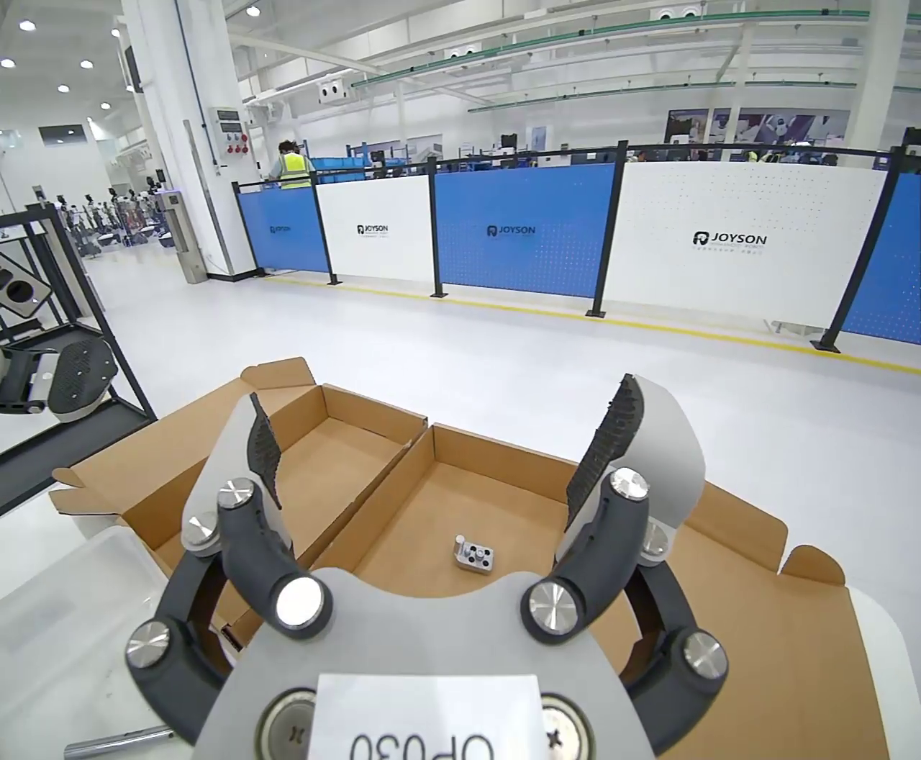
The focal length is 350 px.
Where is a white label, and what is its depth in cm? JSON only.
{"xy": [432, 714], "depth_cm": 4.6}
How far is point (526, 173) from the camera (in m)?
2.140
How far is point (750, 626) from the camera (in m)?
0.268
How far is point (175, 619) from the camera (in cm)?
6.9
